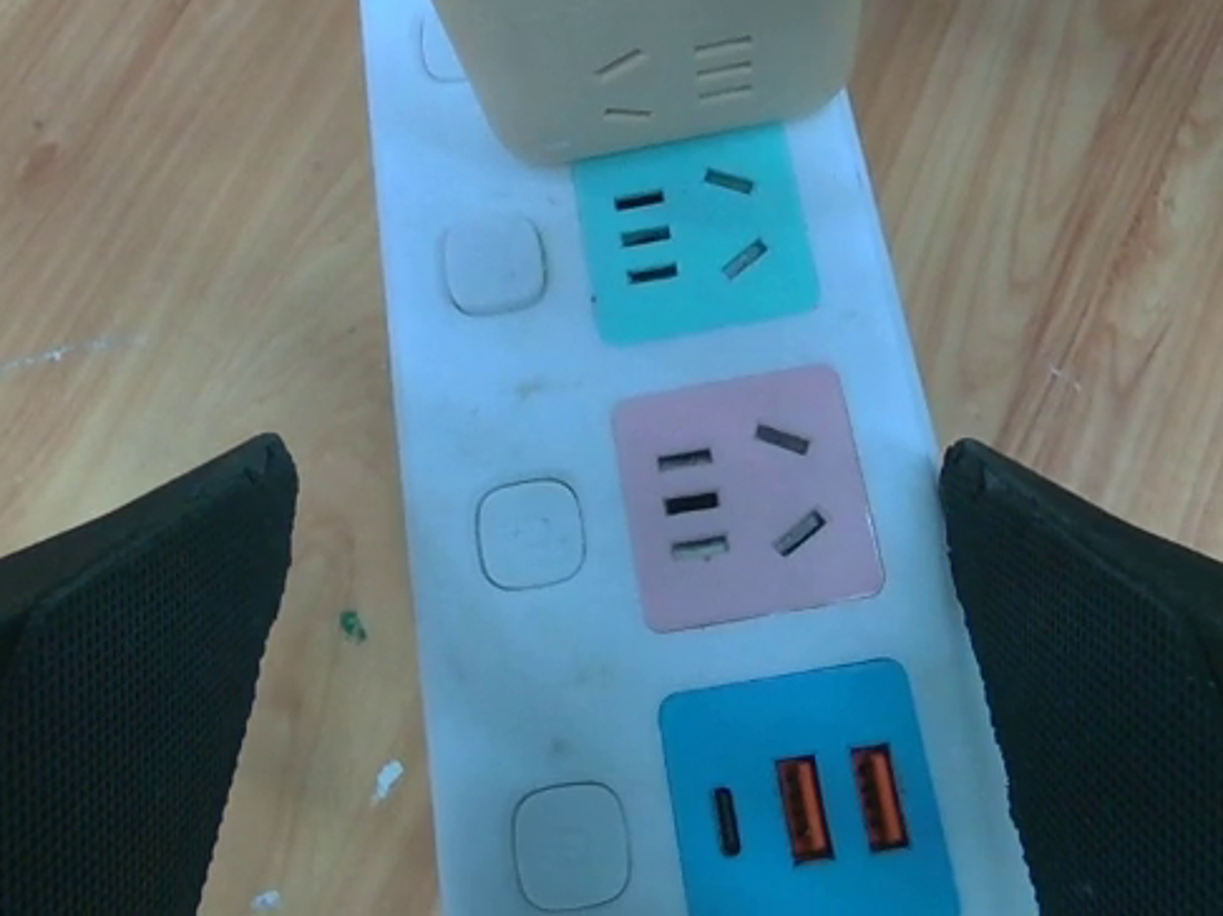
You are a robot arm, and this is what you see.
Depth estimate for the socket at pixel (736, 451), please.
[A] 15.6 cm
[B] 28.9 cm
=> A
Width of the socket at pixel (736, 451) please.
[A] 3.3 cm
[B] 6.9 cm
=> A
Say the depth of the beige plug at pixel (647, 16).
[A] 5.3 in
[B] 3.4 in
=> A
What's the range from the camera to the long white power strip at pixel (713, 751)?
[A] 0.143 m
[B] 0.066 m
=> A
